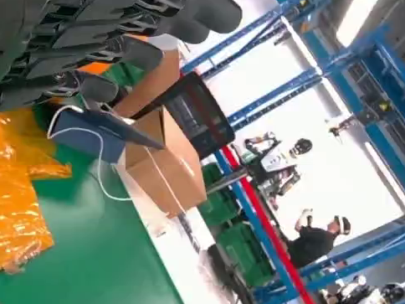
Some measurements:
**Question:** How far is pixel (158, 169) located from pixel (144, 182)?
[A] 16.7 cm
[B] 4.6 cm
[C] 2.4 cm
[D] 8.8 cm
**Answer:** [B] 4.6 cm

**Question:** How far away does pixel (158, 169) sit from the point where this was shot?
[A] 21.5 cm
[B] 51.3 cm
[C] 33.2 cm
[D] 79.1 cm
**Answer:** [D] 79.1 cm

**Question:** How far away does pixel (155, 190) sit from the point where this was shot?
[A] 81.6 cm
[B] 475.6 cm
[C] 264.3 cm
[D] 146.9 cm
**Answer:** [A] 81.6 cm

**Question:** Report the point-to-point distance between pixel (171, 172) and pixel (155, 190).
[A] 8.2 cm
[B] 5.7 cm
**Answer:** [B] 5.7 cm

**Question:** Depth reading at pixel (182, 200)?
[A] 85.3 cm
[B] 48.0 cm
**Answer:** [A] 85.3 cm

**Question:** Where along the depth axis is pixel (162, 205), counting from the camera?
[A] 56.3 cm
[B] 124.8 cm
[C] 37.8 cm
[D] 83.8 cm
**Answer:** [D] 83.8 cm

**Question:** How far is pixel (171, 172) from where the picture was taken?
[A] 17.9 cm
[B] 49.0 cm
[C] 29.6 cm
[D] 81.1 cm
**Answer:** [D] 81.1 cm

